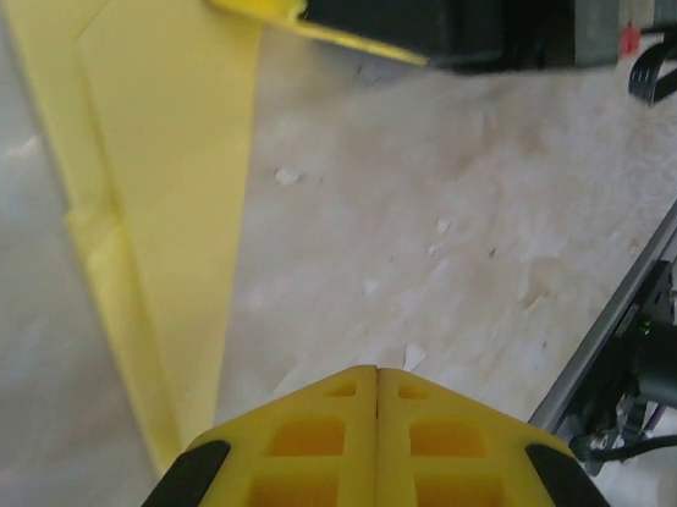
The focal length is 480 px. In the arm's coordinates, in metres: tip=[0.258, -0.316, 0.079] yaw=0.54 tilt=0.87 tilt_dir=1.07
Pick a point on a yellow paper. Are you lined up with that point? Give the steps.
Yellow paper: pixel (141, 73)
Where the gripper would land if it went straight down: (216, 326)
Offset right in the image ≈ -0.021 m
Offset up in the image ≈ 0.068 m
Image right, in the arm's axes = (cos(yaw), sin(yaw)) = (cos(0.54), sin(0.54)) = (0.858, 0.514)
Image up, in the arm's axes = (-sin(yaw), cos(yaw)) = (-0.514, 0.858)
Move = offset right * image right + offset up * image up = -0.021 * (0.858, 0.514) + 0.068 * (-0.514, 0.858) = (-0.053, 0.048) m
Goal = tip + move = (0.258, -0.316) + (-0.053, 0.048) = (0.205, -0.268) m
Distance to move = sqrt((-0.053)^2 + 0.048^2) = 0.072 m
Lined up (within 0.02 m)? 0.072 >= 0.02, so no
